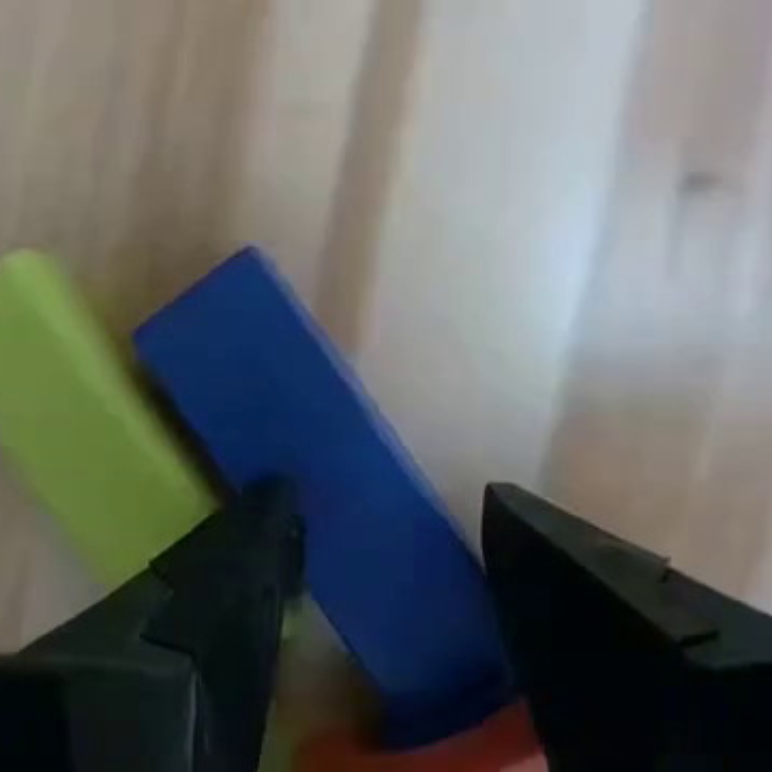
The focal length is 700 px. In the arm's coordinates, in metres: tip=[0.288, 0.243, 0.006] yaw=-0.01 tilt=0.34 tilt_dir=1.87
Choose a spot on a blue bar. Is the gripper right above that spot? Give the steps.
Blue bar: at (363, 545)
Spot straight below the gripper: (389, 508)
Error right in the picture ≈ -0.004 m
Error up in the picture ≈ -0.005 m
Picture right, in the arm's axes = (cos(yaw), sin(yaw)) = (cos(-0.01), sin(-0.01)) = (1.000, -0.010)
Picture up, in the arm's axes = (-sin(yaw), cos(yaw)) = (0.010, 1.000)
Move = error right × picture right + error up × picture up = -0.004 × (1.000, -0.010) + (-0.005) × (0.010, 1.000) = (-0.004, -0.005) m
New position = tip + move = (0.288, 0.243) + (-0.004, -0.005) = (0.284, 0.238) m
Length of the move = √((-0.004)² + (-0.005)²) = 0.006 m
Lined up (within 0.02 m)? 0.006 < 0.02, so yes
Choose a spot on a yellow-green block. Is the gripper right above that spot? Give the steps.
Yellow-green block: at (65, 438)
Spot straight below the gripper: (389, 508)
Error right in the picture ≈ -0.050 m
Error up in the picture ≈ 0.010 m
Picture right, in the arm's axes = (cos(yaw), sin(yaw)) = (cos(-0.01), sin(-0.01)) = (1.000, -0.010)
Picture up, in the arm's axes = (-sin(yaw), cos(yaw)) = (0.010, 1.000)
Move = error right × picture right + error up × picture up = -0.050 × (1.000, -0.010) + 0.010 × (0.010, 1.000) = (-0.050, 0.011) m
New position = tip + move = (0.288, 0.243) + (-0.050, 0.011) = (0.238, 0.254) m
Length of the move = √((-0.050)² + 0.011²) = 0.051 m
Lined up (within 0.02 m)? 0.051 ≥ 0.02, so no
